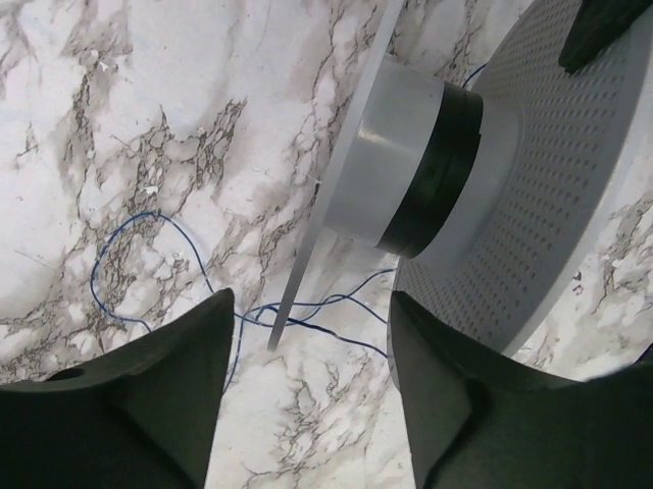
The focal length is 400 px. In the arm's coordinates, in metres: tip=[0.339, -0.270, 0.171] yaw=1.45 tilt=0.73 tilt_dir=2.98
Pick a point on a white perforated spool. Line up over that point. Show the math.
White perforated spool: at (574, 153)
Where the gripper would land: (312, 245)
Error right in the picture ≈ 0.074 m
Error up in the picture ≈ 0.051 m
Picture right, in the arm's axes = (cos(yaw), sin(yaw)) = (cos(1.45), sin(1.45)) = (0.121, 0.993)
Picture up, in the arm's axes = (-sin(yaw), cos(yaw)) = (-0.993, 0.121)
Move = error right * picture right + error up * picture up = 0.074 * (0.121, 0.993) + 0.051 * (-0.993, 0.121) = (-0.042, 0.080) m
Target = tip + move = (0.339, -0.270) + (-0.042, 0.080) = (0.297, -0.190) m
Length of the move = sqrt((-0.042)^2 + 0.080^2) = 0.090 m
Lined up before the move (within 0.02 m)? 0.090 >= 0.02, so no
